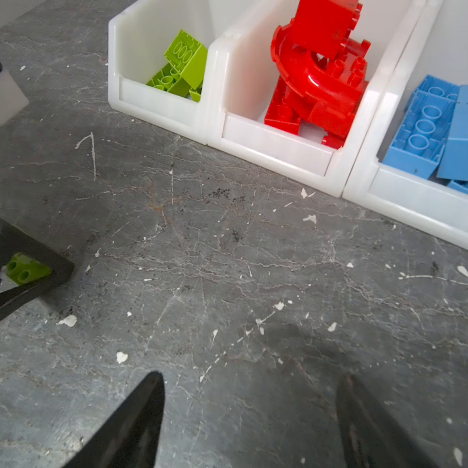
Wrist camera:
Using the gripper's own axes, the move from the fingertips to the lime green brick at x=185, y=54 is 6.2 centimetres to the left, 11.8 centimetres up and 24.2 centimetres forward.
